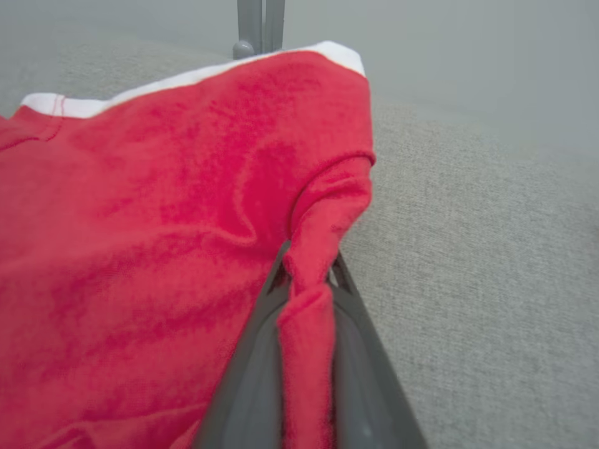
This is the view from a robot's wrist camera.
the garment @ (x=115, y=249)/point (x=543, y=113) farther from lens: Point (x=543, y=113)
point (x=563, y=251) camera distance: 170 mm
point (x=90, y=181) camera range: 143 mm
point (x=165, y=190) distance to camera: 140 mm
foreground pick, point (x=531, y=72) vs point (x=455, y=319): Point (x=455, y=319)
estimated depth of point (x=484, y=92): 480 mm
